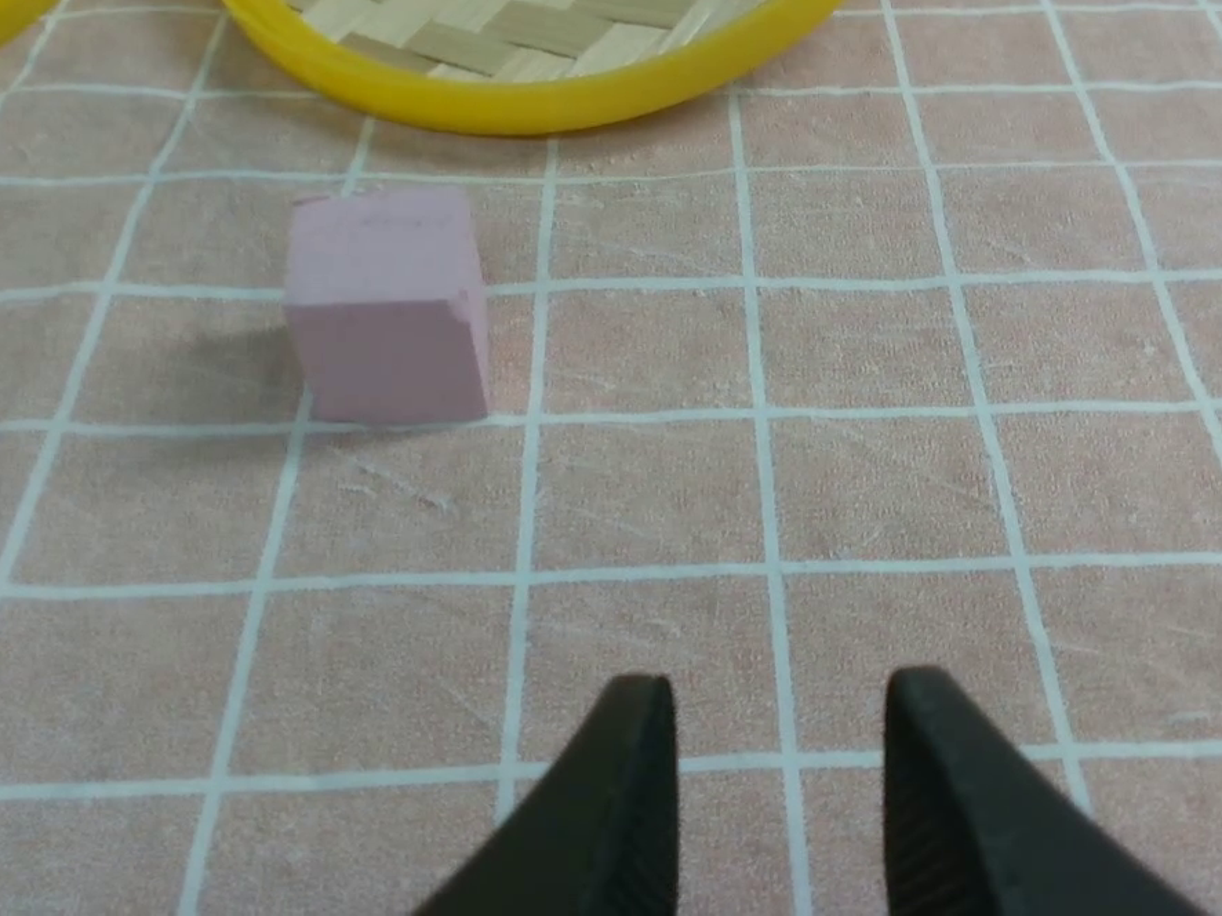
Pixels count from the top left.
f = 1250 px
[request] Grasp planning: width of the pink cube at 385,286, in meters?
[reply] 0.038 meters or so.
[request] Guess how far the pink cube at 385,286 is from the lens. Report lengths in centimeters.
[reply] About 24.1 centimeters from the camera.
